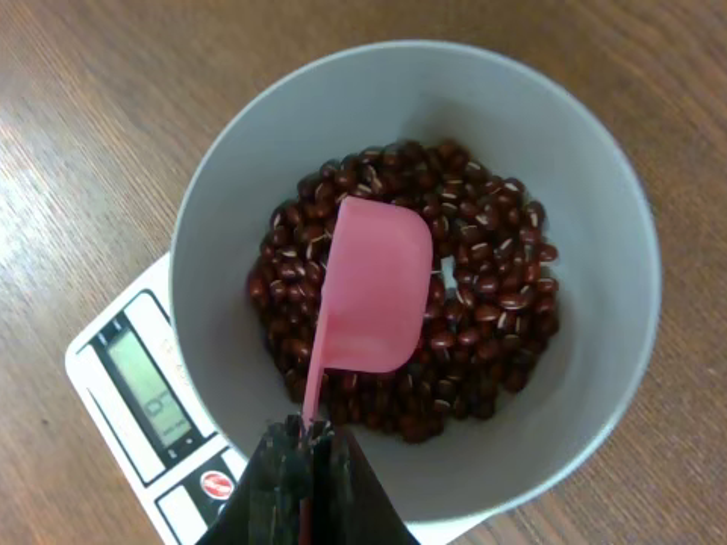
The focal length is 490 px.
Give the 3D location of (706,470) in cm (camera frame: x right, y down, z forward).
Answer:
(12.2, 7.1, 18.7)

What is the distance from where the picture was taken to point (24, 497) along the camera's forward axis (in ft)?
0.74

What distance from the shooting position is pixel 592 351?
0.425 ft

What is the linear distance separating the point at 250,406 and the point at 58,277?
15.9 centimetres

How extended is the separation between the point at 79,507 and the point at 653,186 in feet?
0.94

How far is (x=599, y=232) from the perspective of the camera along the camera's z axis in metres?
0.13

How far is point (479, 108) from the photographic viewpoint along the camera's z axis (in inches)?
5.48

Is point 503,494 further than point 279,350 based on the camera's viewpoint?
No

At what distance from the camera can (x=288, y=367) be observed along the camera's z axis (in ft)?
0.50

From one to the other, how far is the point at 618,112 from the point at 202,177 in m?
0.16

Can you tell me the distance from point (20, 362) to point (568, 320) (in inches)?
9.82

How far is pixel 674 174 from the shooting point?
19.7 cm

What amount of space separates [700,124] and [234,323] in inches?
7.40

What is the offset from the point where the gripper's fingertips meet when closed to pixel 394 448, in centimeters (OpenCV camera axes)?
(1.8, 1.8, 5.5)

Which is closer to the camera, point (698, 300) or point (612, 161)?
point (612, 161)

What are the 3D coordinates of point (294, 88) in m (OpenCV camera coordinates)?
(-0.019, -0.050, 0.132)

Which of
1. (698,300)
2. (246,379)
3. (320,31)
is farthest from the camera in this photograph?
(320,31)

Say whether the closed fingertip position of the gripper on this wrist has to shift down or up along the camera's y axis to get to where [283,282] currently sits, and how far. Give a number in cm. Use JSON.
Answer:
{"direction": "up", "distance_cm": 3.1}

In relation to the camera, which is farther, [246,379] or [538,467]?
[246,379]

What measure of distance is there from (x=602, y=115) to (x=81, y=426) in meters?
0.27

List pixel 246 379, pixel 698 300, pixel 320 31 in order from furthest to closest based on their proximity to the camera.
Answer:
1. pixel 320 31
2. pixel 698 300
3. pixel 246 379

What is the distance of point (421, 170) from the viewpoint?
162 millimetres

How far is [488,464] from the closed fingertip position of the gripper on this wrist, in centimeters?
5.7

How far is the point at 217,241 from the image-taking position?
143 mm

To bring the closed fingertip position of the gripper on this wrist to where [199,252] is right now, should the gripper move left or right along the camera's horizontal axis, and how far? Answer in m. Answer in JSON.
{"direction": "left", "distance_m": 0.038}

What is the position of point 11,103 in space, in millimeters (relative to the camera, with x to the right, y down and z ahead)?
(-190, -91, 246)

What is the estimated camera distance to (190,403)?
0.20m
